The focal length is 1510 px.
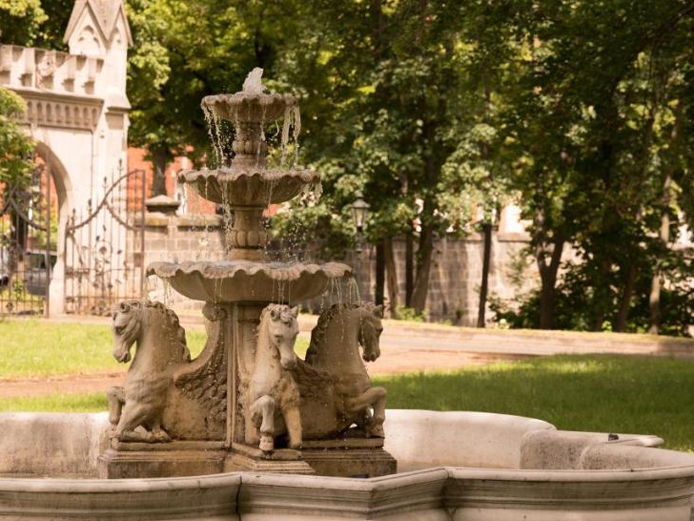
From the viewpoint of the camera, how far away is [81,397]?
53.3ft

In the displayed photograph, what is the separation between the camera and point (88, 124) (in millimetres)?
35325

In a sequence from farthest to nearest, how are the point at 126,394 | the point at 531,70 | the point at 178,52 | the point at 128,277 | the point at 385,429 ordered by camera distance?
the point at 178,52
the point at 128,277
the point at 531,70
the point at 385,429
the point at 126,394

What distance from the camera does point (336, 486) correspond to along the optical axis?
6.85 m

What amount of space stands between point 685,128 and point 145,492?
14.0 metres

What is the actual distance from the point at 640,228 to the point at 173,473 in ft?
87.7

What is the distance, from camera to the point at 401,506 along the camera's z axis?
7063mm

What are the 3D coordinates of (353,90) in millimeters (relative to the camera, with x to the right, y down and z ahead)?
(144, -4020, 35853)

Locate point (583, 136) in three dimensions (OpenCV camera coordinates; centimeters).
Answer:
(294, -153, 1895)

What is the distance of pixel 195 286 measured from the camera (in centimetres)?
857

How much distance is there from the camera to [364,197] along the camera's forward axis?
33.7 metres

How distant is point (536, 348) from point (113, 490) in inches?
845

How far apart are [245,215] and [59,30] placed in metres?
32.4

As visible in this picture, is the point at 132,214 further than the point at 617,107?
Yes

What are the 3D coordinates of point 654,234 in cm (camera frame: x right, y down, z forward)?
(735, -63, 3654)

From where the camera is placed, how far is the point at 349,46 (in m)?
25.5

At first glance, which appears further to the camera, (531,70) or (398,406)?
(531,70)

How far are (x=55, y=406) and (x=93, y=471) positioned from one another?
5545 millimetres

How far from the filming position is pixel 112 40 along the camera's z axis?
1403 inches

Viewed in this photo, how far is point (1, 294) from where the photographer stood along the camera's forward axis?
3651 centimetres

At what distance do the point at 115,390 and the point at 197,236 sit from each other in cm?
2677

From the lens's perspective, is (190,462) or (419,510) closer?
(419,510)

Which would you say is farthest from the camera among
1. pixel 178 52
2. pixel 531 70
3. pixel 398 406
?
pixel 178 52
